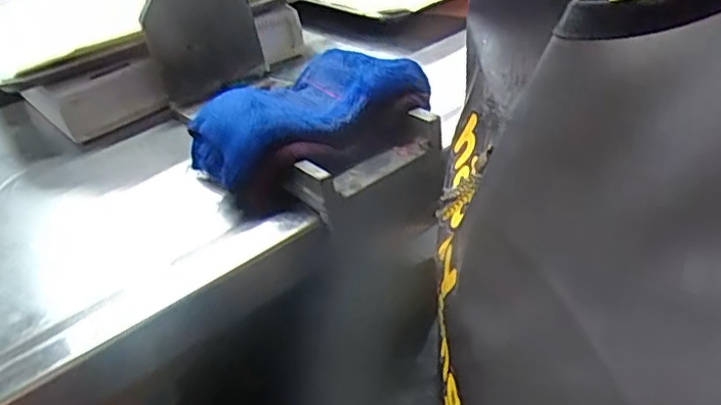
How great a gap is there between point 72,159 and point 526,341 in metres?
0.49

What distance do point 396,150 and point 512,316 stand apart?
0.27 m

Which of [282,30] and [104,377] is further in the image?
[282,30]

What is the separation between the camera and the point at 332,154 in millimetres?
434

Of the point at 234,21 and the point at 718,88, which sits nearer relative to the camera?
the point at 718,88

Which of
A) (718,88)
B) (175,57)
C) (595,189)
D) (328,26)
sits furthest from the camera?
(328,26)

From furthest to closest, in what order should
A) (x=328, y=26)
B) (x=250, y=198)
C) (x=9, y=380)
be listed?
(x=328, y=26), (x=250, y=198), (x=9, y=380)

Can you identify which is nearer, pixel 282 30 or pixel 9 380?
pixel 9 380

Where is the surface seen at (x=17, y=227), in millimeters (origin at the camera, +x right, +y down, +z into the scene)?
(-261, 19, 489)

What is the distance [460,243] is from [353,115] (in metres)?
0.24

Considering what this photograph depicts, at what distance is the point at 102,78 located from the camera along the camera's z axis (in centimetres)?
57.4

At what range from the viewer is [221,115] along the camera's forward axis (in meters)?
0.47

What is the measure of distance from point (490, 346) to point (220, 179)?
0.32 metres

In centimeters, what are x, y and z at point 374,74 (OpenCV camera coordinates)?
(1.0, -9.3, 46.1)

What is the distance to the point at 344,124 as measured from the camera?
44.1 centimetres

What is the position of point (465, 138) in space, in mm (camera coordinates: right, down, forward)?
(45, -28, 276)

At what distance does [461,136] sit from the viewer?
27.8 centimetres

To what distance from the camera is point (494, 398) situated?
0.19m

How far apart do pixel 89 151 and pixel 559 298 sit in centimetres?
49.1

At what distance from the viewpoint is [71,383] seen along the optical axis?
348mm

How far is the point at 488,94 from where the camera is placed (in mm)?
263

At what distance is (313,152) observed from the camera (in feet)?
1.41

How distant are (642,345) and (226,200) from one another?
1.184 ft
